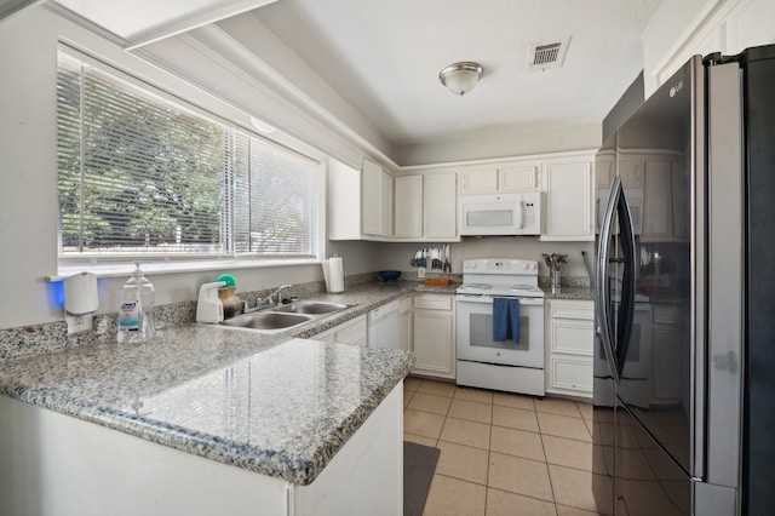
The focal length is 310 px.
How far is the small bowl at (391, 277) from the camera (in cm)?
354.9
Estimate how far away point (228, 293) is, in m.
1.731
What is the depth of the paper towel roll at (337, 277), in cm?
266.6
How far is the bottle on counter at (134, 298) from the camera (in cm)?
123.5
